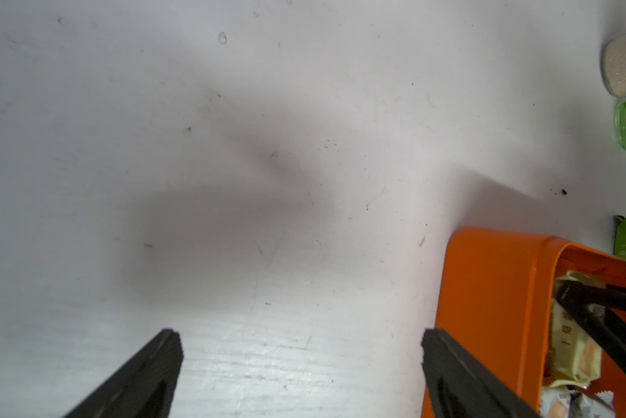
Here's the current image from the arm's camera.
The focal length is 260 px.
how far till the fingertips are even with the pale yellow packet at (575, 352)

~42 mm

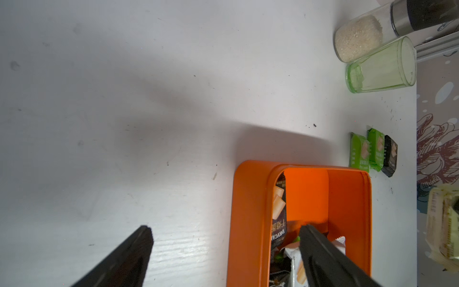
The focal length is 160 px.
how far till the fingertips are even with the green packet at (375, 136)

~239 mm

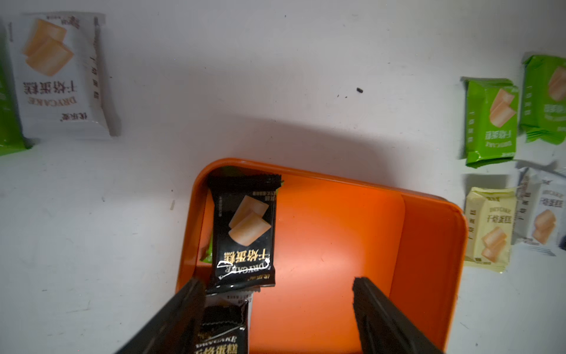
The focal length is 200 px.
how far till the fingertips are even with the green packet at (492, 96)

~129 mm

